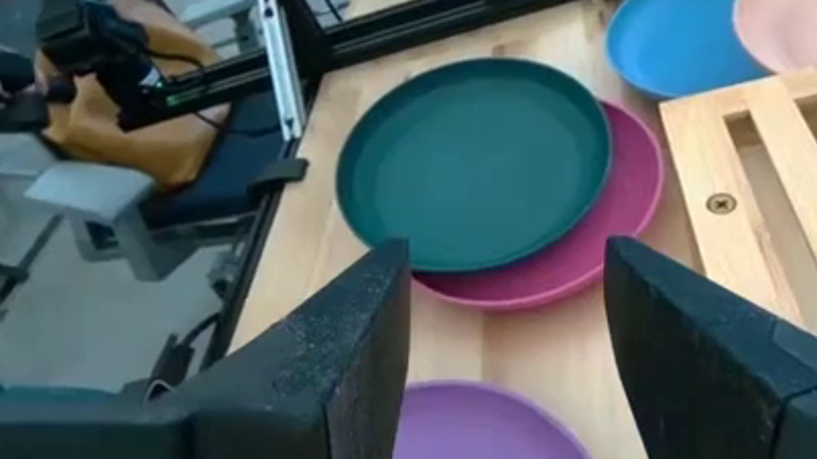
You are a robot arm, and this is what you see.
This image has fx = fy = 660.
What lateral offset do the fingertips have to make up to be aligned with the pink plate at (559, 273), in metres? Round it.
right 0.06
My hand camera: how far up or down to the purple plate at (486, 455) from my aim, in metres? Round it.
down 0.22
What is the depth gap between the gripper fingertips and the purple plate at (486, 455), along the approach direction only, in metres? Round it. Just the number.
0.17
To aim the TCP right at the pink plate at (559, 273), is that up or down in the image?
down
